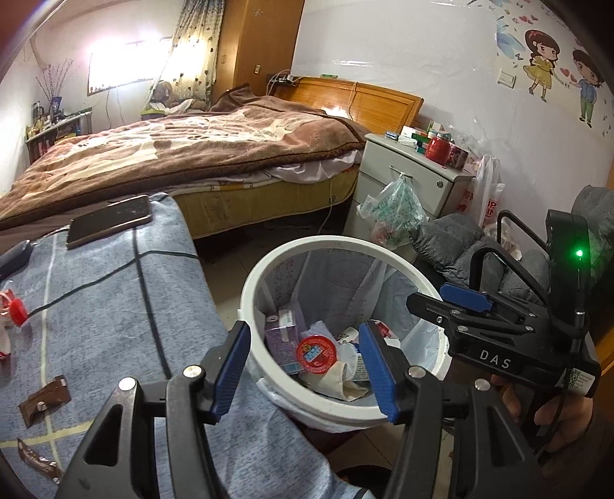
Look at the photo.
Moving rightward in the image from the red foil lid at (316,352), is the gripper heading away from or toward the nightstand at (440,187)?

Toward.

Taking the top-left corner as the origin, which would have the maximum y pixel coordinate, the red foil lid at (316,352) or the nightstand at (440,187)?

The red foil lid.

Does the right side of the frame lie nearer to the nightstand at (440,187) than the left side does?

Yes.

